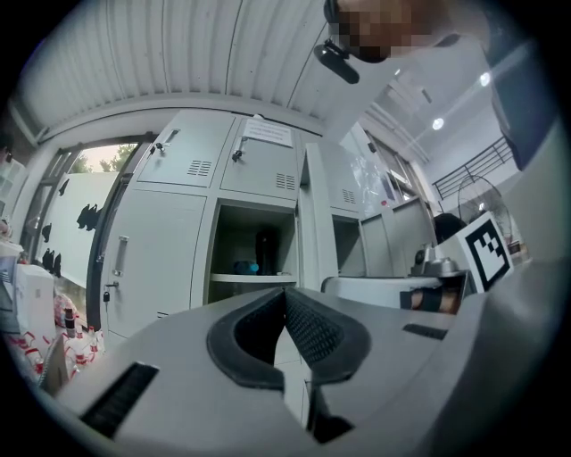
What's the z-distance of the dark bottle at pixel column 265, row 249 from the camera?
A. 57.6 centimeters B. 36.0 centimeters
A
distance camera the shelf at pixel column 249, row 279
A. 14.7 centimeters B. 31.3 centimeters
B
Please report the distance between the lens and the surface at column 285, row 220.
A. 93.7 centimeters B. 28.8 centimeters C. 52.0 centimeters D. 16.0 centimeters
C
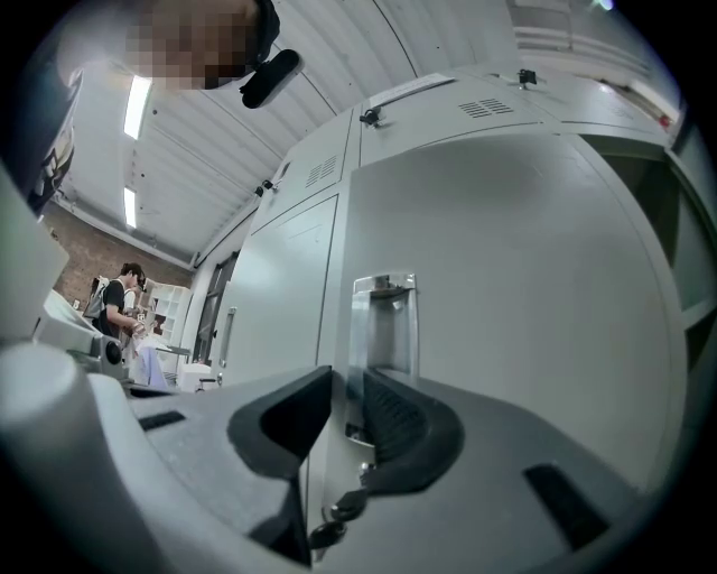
What's the z-distance of the surface at column 337, row 289 from the camera?
A. 25.6 centimeters B. 15.3 centimeters
B
distance camera the handle at pixel column 382, row 320
A. 6.3 centimeters B. 12.3 centimeters C. 3.2 centimeters D. 24.0 centimeters
B
Please report the distance between the lens and the surface at column 449, row 311.
A. 10.9 centimeters B. 16.7 centimeters
A
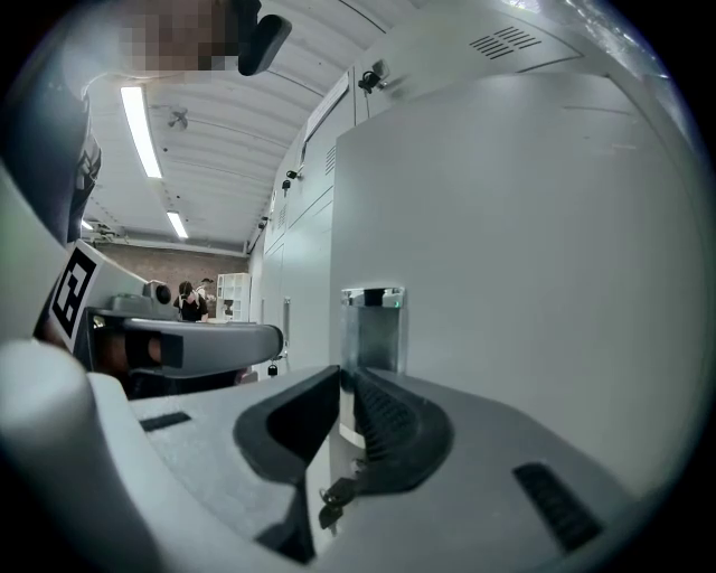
What's the z-distance of the surface at column 257, row 155 from the camera?
A. 92.7 centimeters B. 152.5 centimeters C. 251.0 centimeters D. 56.3 centimeters
B
distance camera the surface at column 317, row 319
A. 12.8 centimeters B. 24.6 centimeters
B
Please report the distance between the lens and the surface at column 272, row 251.
A. 52.4 centimeters B. 28.7 centimeters
A
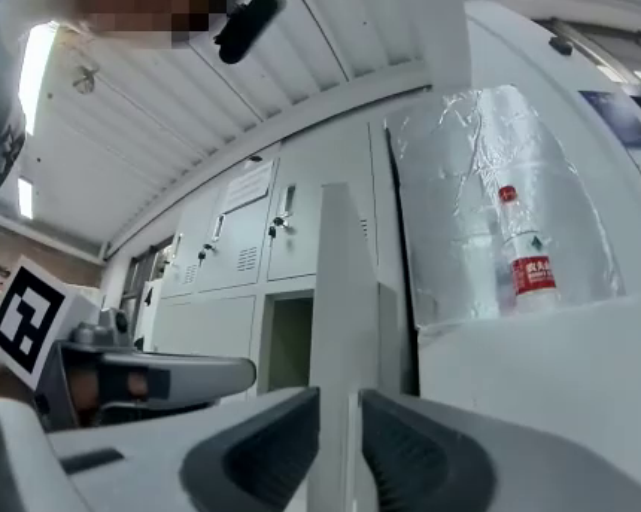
What's the z-distance of the bottle at pixel column 528, row 259 from the camera?
A. 24.7 centimeters B. 15.6 centimeters
A
distance camera the surface at column 436, row 244
A. 83.6 centimeters B. 332.5 centimeters C. 41.9 centimeters D. 166.8 centimeters
C
Please report the distance between the lens and the surface at column 449, row 374.
A. 21.5 centimeters B. 12.3 centimeters
A
